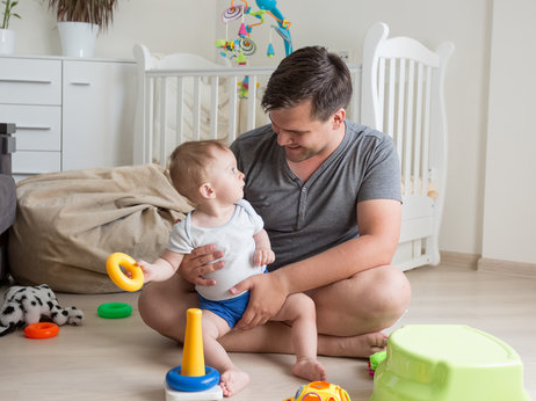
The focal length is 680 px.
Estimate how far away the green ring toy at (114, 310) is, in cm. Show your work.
Edge pixels: (96, 310), (132, 310)
True size ≈ 9.8 cm
Size in the image = 132 − 96 = 36 px
Distance from the camera = focal length × true size ÷ size in the image = 680 × 9.8 ÷ 36 = 185.1 cm
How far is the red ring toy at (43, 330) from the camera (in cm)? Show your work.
Edge pixels: (23, 330), (59, 330)
True size ≈ 8.7 cm
Size in the image = 59 − 23 = 36 px
Distance from the camera = focal length × true size ÷ size in the image = 680 × 8.7 ÷ 36 = 164.3 cm
